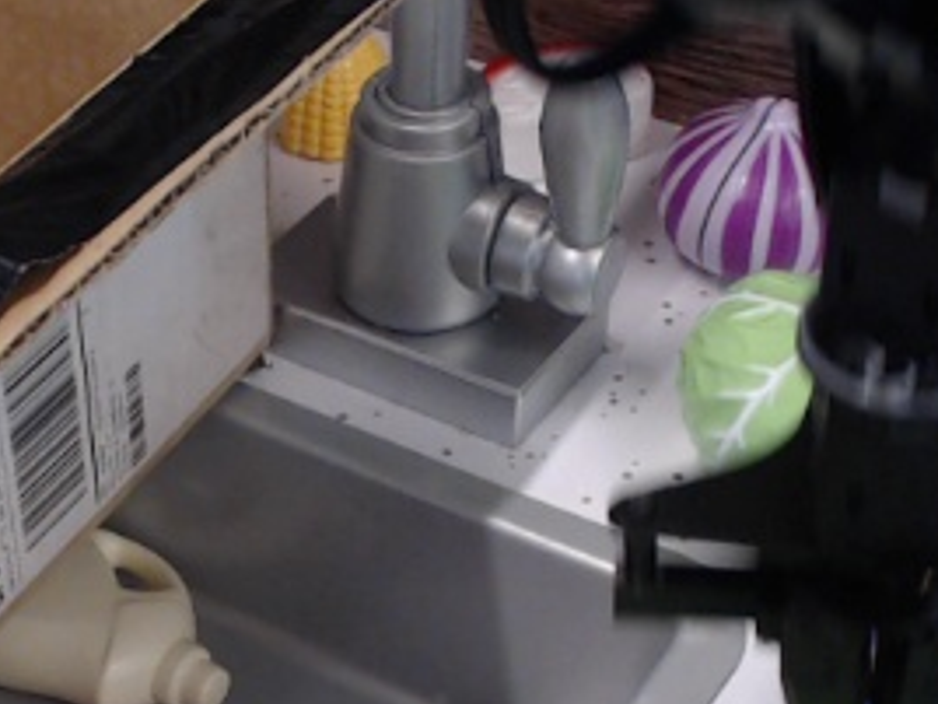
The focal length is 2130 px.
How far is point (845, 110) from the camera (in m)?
0.341
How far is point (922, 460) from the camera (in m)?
0.366
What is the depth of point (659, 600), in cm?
41.1
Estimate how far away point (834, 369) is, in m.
0.351
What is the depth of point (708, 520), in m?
0.393
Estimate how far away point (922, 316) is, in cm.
34.1
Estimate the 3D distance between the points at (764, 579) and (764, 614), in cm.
0.7
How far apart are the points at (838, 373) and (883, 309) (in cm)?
1.2
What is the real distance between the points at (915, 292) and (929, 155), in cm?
2.1
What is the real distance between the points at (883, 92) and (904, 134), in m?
0.016
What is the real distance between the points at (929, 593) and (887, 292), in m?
0.078
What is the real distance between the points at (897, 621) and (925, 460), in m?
0.049
